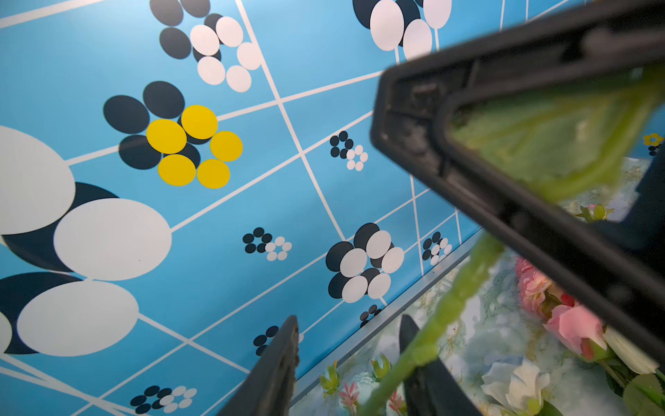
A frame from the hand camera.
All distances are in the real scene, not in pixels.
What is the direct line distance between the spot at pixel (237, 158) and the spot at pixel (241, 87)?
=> 73 millimeters.
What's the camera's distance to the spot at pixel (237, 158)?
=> 271 millimeters.
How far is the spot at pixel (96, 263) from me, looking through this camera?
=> 239 millimeters.
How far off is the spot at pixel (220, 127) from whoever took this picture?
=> 252 millimeters.
